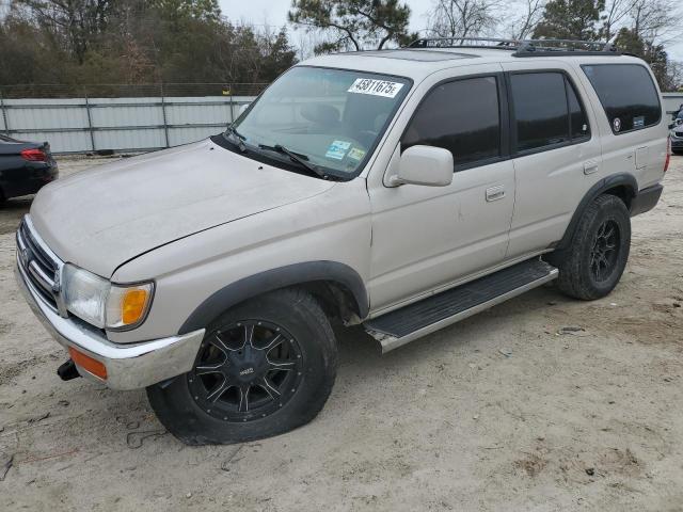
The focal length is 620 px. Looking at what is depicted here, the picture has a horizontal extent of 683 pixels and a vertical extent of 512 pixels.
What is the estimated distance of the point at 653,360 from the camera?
13.7 ft

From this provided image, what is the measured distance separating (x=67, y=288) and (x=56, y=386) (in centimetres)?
133

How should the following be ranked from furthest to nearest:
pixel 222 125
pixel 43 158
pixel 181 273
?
pixel 222 125 → pixel 43 158 → pixel 181 273

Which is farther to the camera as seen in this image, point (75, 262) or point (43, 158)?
point (43, 158)

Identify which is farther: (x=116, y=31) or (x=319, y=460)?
(x=116, y=31)

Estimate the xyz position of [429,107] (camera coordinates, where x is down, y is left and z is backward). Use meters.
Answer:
(-0.87, -0.51, -3.60)

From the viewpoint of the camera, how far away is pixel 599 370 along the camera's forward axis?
158 inches

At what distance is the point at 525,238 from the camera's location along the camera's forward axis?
4.32 m

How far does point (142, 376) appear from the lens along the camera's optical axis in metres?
2.67

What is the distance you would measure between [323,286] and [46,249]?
4.60 ft

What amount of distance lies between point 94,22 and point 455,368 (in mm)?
38839

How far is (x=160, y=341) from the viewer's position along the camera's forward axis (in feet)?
8.83

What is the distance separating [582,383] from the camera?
386cm

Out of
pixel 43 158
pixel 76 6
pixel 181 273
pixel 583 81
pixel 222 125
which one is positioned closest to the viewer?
pixel 181 273

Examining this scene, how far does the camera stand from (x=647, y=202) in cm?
532

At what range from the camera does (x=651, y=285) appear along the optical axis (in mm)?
5582

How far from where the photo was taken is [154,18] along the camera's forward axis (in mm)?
37250

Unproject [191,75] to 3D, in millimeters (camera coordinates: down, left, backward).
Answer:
(-10007, 8295, -34156)

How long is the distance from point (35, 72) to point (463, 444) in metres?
28.6

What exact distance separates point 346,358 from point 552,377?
1336mm

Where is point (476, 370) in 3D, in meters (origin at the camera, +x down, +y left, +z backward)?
(0.75, -0.88, -4.01)

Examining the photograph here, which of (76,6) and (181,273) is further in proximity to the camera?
(76,6)

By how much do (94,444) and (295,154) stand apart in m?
1.90
